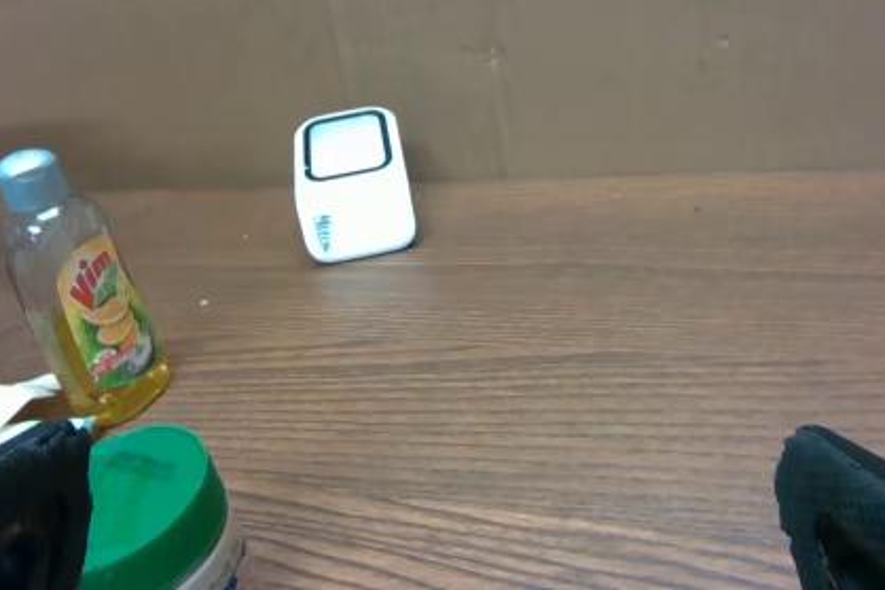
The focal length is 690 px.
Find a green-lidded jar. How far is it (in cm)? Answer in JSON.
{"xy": [168, 544], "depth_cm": 22.6}
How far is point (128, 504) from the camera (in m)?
0.24
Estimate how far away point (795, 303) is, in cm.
41.4
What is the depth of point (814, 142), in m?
0.56
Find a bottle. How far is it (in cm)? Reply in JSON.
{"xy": [87, 316], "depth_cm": 38.3}
